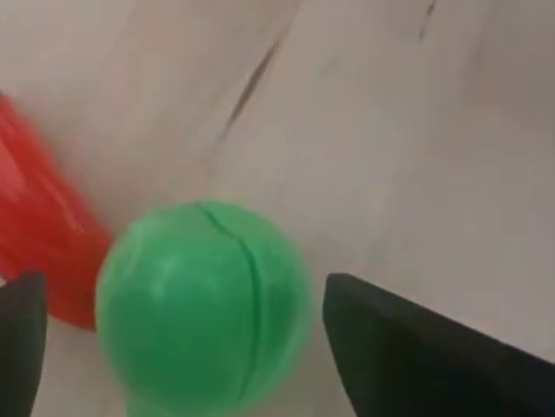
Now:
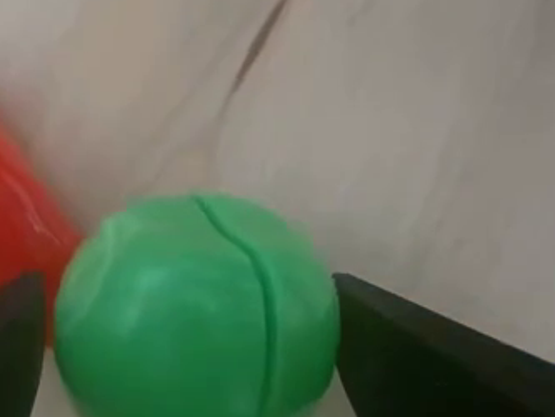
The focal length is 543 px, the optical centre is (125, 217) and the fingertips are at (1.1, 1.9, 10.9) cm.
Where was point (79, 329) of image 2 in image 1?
[111, 305]
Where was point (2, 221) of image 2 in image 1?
[46, 222]
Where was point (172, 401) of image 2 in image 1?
[185, 357]
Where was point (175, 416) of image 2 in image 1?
[188, 368]
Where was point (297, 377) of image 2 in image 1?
[277, 334]
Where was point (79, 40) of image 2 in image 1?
[106, 75]
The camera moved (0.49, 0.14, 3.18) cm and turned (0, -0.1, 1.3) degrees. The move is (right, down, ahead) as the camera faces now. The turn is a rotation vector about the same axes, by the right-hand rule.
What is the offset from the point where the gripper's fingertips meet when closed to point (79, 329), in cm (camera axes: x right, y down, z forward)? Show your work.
Same point in image 1: (111, 305)
Lens distortion: small
Corrected for the turn = (111, 305) rotated by (0, 0.1, -1.3) degrees = (114, 305)
Disparity in x = 114 − 79 = 35 px
Pixels from centre = 114 − 125 = -11 px
Depth = (focal length × move right − pixels from centre × move ahead) ÷ disparity = (543 × 0.49 − (-11) × 3.18) ÷ 35 = (266.07 − (-34.98)) ÷ 35 = 301.05 ÷ 35 = 8.6 cm
Right of the camera = (x − centre x) × depth ÷ focal length = (79 − 125) × 8.6 ÷ 543 = -0.7 cm
Down from the camera = (y − centre y) × depth ÷ focal length = (329 − 217) × 8.6 ÷ 543 = 1.8 cm
From the fingertips = (right, down, depth) − fingertips = (-0.7, 1.8, 8.6) − (1.1, 1.9, 10.9) = (-1.8, -0.1, -2.3) cm
Would closing now pinch that exact spot? yes
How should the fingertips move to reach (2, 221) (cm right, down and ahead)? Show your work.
Same point in image 1: (46, 222)
Lens distortion: small
Corrected for the turn = (46, 222) rotated by (0, 0.1, -1.3) degrees = (47, 224)
Disparity in x = 47 − 2 = 45 px
Pixels from centre = 47 − 125 = -78 px
Depth = (focal length × move right − pixels from centre × move ahead) ÷ disparity = (543 × 0.49 − (-78) × 3.18) ÷ 45 = (266.07 − (-248.04)) ÷ 45 = 514.11 ÷ 45 = 11.4 cm
Right of the camera = (x − centre x) × depth ÷ focal length = (2 − 125) × 11.4 ÷ 543 = -2.6 cm
Down from the camera = (y − centre y) × depth ÷ focal length = (221 − 217) × 11.4 ÷ 543 = 0.1 cm
From the fingertips = (right, down, depth) − fingertips = (-2.6, 0.1, 11.4) − (1.1, 1.9, 10.9) = (-3.7, -1.8, 0.5) cm
Would closing now pinch that exact spot? maybe
